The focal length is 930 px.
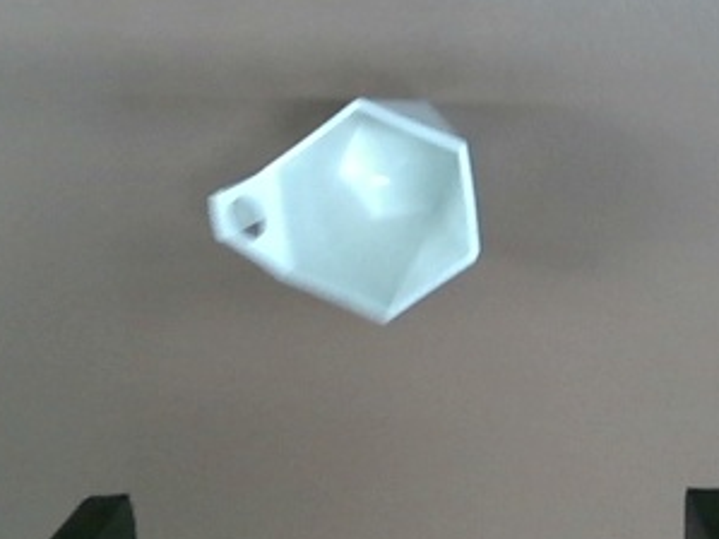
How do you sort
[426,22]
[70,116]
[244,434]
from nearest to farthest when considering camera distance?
[426,22], [70,116], [244,434]

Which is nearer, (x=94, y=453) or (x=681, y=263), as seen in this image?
(x=681, y=263)

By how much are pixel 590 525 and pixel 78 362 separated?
0.278 meters

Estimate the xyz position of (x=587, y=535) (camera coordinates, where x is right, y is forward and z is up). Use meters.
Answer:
(0.120, 0.490, -0.138)

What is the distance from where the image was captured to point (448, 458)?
0.489 m

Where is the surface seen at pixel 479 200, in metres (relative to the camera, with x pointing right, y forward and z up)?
(0.059, 0.447, 0.033)

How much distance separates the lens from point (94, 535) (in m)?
0.145

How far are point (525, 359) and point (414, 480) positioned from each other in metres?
0.088

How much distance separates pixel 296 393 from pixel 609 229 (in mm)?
179

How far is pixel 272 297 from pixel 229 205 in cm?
10.3

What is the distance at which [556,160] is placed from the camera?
0.435 metres

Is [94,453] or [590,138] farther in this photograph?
[94,453]

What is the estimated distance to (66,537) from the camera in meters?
0.144

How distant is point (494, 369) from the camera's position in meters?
0.471

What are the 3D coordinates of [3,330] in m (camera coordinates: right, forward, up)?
(-0.181, 0.508, -0.030)

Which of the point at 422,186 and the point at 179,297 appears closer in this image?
the point at 422,186

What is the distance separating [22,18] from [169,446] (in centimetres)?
22.8

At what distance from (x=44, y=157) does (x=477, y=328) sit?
0.230 m

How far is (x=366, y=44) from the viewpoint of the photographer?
1.423 ft

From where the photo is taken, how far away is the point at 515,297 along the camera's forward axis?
0.458 meters

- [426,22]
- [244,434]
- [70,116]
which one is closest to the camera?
[426,22]

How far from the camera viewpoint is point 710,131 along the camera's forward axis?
0.418 meters

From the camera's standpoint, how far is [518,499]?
0.490 m
